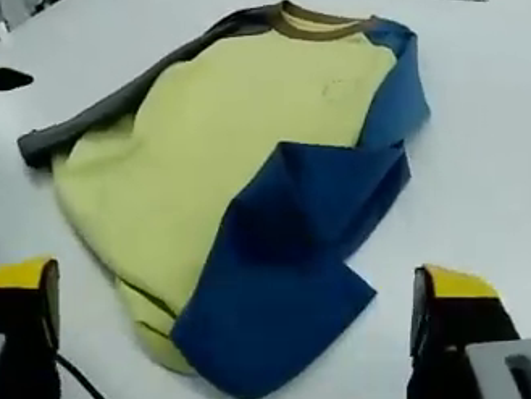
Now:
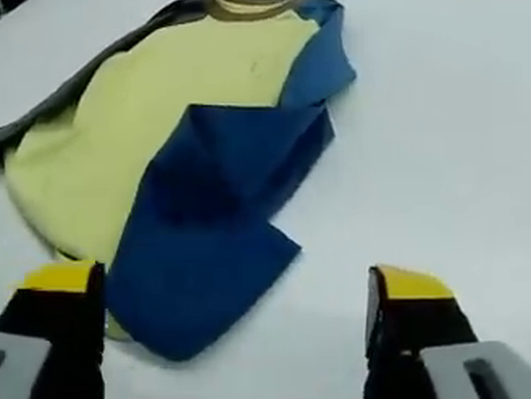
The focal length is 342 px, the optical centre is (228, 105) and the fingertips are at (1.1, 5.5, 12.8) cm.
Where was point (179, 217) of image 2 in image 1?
[259, 256]
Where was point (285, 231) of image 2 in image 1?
[361, 275]
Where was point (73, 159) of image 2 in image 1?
[133, 173]
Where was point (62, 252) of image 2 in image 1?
[120, 278]
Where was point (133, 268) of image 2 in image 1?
[209, 307]
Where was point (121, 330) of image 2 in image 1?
[187, 364]
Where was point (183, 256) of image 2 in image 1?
[262, 298]
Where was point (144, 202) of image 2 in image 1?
[225, 241]
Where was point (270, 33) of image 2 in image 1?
[341, 56]
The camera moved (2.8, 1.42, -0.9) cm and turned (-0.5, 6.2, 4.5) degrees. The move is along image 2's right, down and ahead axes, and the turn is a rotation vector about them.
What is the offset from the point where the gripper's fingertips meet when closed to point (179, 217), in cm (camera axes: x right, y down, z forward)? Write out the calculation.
Same point in image 1: (259, 256)
Lens distortion: too large to triangulate
Depth ≈ 15.8 cm
Right of the camera ≈ -2.4 cm
Down from the camera ≈ 5.4 cm
Offset = (right, down, depth) − fingertips = (-2.4, 5.4, 15.8) − (1.1, 5.5, 12.8) = (-3.5, -0.1, 3.0) cm
Is that point where the fingertips would close? no
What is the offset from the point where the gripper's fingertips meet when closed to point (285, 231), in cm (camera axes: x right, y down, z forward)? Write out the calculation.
Same point in image 1: (361, 275)
Lens distortion: too large to triangulate
Depth ≈ 16.5 cm
Right of the camera ≈ 2.9 cm
Down from the camera ≈ 6.4 cm
Offset = (right, down, depth) − fingertips = (2.9, 6.4, 16.5) − (1.1, 5.5, 12.8) = (1.8, 0.9, 3.7) cm
Is that point where the fingertips would close? no
